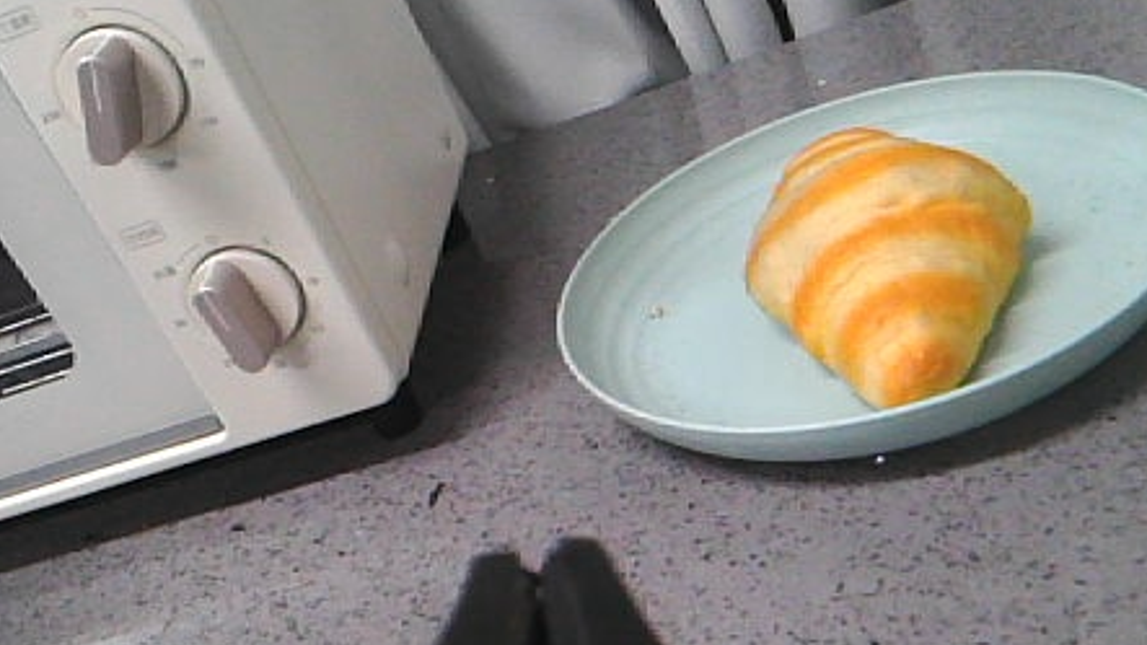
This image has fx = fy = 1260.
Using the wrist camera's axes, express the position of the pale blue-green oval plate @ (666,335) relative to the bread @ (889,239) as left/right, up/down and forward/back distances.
5.5 centimeters to the left, 2.9 centimeters down, 7.7 centimeters forward
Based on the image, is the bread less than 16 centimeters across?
Yep
